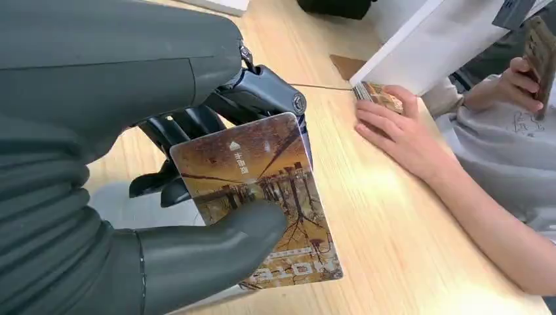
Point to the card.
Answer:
(262, 194)

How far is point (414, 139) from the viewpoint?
1.232ft

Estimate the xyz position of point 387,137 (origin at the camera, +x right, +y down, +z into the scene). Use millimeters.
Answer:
(144, -30, 388)

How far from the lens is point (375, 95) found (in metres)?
0.417

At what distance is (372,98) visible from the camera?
0.410 m

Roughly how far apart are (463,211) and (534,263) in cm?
9.9

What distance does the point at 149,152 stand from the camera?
0.235 meters

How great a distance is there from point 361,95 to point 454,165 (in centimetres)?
16.1

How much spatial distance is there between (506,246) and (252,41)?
428 millimetres

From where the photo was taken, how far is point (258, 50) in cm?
36.9

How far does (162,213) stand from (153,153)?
0.053 m

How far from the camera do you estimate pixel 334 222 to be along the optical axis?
0.291 meters

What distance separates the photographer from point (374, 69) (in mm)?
404

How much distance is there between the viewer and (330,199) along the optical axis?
304mm

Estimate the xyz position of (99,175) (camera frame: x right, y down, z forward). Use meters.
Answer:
(-0.138, 0.012, 0.210)
